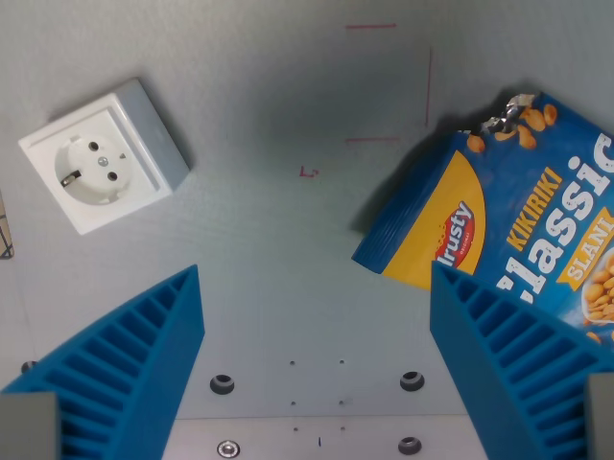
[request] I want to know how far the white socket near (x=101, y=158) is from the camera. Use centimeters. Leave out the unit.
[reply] 34.0
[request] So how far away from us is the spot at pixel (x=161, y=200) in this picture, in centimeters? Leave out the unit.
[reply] 38.1
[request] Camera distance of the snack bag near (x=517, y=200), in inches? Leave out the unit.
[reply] 14.3
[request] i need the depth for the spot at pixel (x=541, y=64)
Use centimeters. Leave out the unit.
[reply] 34.8
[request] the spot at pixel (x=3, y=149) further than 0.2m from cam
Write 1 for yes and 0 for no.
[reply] 1
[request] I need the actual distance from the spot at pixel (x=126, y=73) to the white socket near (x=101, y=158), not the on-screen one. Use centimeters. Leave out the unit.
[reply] 5.3
